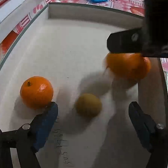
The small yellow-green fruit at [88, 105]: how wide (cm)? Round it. About 3 centimetres.
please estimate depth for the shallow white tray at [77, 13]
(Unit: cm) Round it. Roughly 21 centimetres.
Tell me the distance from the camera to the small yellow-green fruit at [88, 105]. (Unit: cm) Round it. It's roughly 12 centimetres from the lens.
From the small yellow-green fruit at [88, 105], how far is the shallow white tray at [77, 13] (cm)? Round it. The distance is about 19 centimetres.
